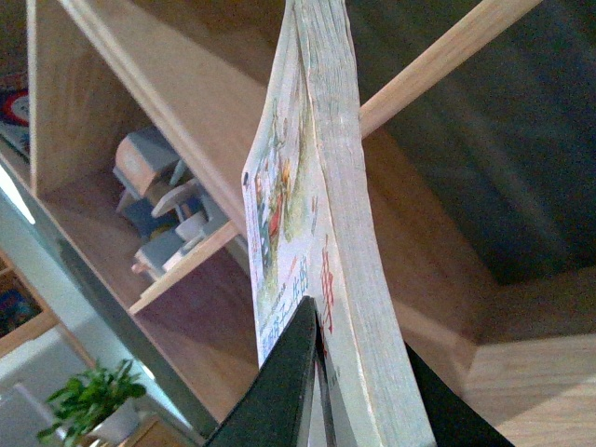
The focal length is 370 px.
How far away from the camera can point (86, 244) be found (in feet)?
2.734

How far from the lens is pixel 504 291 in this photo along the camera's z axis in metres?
0.596

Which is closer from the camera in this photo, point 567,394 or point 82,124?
point 567,394

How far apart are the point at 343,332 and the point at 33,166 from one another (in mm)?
832

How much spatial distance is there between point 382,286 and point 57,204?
0.946m

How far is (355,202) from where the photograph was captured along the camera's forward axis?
0.076 m

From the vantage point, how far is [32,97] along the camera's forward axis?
54.2 cm

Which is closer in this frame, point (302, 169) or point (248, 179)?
point (302, 169)

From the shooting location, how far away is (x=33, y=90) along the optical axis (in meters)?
0.529

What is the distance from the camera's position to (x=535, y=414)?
369mm

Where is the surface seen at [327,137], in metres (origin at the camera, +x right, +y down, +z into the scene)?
(0.006, -0.019, 0.080)

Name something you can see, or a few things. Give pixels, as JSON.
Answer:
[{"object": "potted plant", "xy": [94, 401]}, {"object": "paperback", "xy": [317, 186]}]

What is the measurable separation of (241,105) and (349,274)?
0.377 meters

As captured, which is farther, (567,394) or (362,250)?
(567,394)

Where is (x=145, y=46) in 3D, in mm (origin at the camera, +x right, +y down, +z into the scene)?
(-154, -183, 371)

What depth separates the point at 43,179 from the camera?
2.514 feet

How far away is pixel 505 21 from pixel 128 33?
1.124 feet

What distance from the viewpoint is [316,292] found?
0.305 feet
